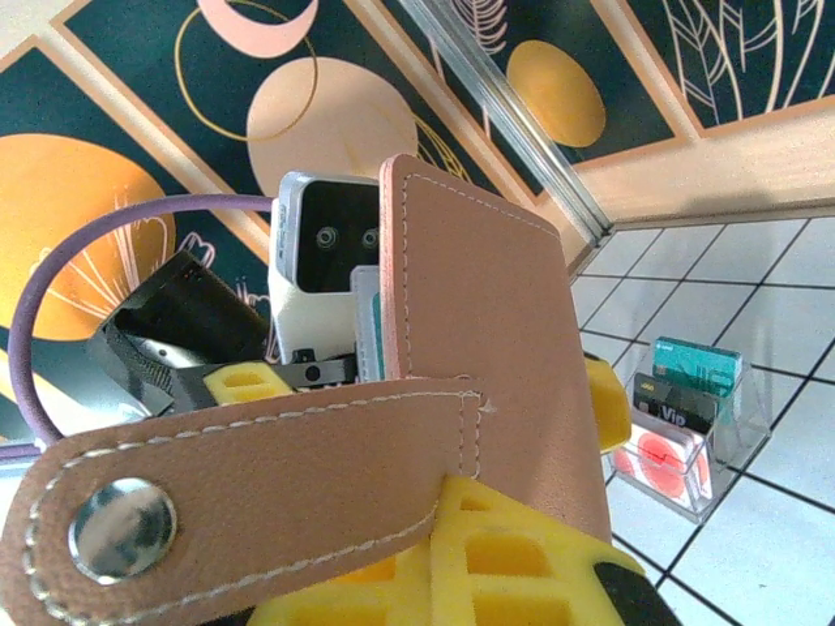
**Question:** from the fingertips, is the strap at (261,484) under 0.7 inches away
(yes/no)
**Answer:** no

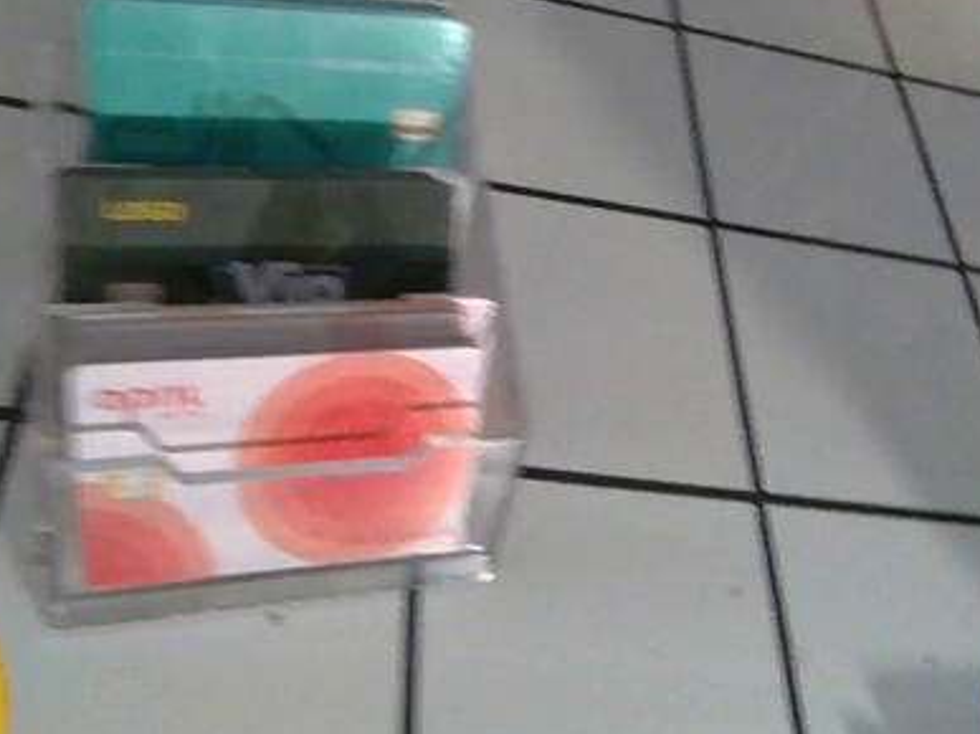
**Question:** from the fingertips, is the teal card under 10 inches away
(yes/no)
**Answer:** yes

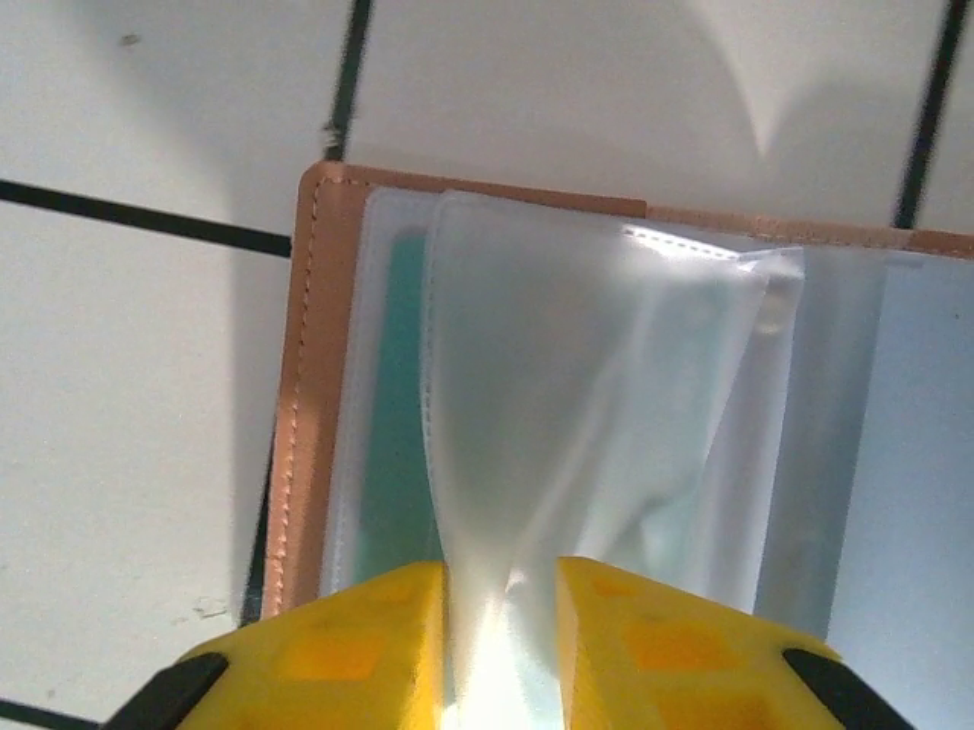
**Question:** from the fingertips, is the open pinkish-brown folding card holder at (302,380) under 0.89 inches away
(yes/no)
**Answer:** no

